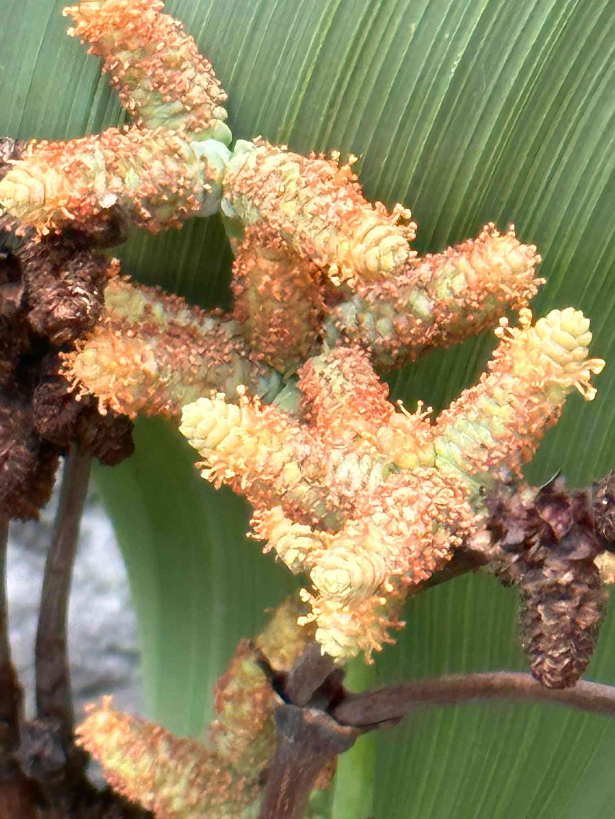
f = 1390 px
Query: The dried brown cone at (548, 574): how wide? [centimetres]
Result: 1.0 centimeters
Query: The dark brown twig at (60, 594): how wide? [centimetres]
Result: 0.4 centimeters
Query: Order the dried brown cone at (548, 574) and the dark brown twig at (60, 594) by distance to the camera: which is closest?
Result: the dried brown cone
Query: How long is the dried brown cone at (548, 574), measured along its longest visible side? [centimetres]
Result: 2.2 centimeters
